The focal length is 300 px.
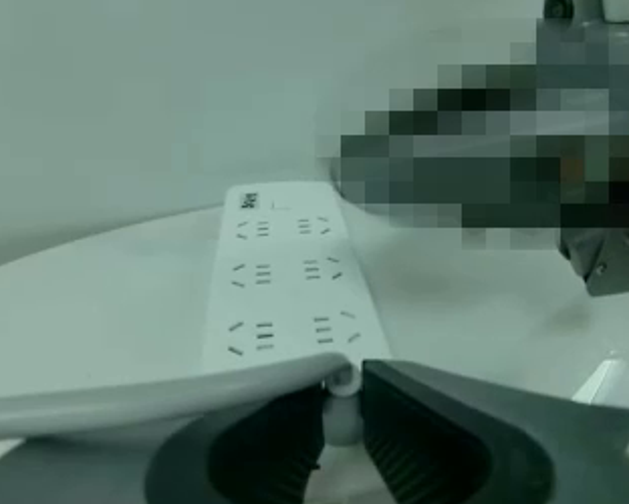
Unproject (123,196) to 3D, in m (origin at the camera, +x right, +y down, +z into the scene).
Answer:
(-0.163, -0.043, 0.236)

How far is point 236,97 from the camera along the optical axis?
22.1 centimetres

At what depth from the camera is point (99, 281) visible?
0.20 meters

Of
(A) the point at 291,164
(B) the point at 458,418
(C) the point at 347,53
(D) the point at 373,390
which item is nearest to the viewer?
(B) the point at 458,418

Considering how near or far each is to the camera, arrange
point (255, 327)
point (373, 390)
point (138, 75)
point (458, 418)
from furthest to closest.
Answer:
point (138, 75), point (255, 327), point (373, 390), point (458, 418)

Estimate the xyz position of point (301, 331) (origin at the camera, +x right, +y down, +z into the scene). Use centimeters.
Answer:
(-0.7, 4.0, 15.4)

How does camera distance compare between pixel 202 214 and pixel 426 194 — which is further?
pixel 202 214

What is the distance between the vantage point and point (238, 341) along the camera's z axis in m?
0.15

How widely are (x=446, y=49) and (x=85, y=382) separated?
0.40m

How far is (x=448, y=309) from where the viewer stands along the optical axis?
0.18 meters

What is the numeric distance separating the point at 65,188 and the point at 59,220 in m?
0.03

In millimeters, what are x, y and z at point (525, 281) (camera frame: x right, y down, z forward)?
(152, 25, 194)

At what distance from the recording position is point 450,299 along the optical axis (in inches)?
7.32

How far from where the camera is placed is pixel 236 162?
0.26 m

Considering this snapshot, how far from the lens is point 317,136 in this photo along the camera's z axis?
0.27 m

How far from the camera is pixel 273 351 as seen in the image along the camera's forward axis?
0.475 feet

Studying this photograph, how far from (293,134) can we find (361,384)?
0.22m

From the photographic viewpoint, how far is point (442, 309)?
0.18 metres

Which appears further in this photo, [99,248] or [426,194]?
[99,248]

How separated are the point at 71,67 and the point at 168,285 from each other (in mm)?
171

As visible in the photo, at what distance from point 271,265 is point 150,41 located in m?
0.18

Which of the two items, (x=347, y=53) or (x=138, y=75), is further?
(x=347, y=53)
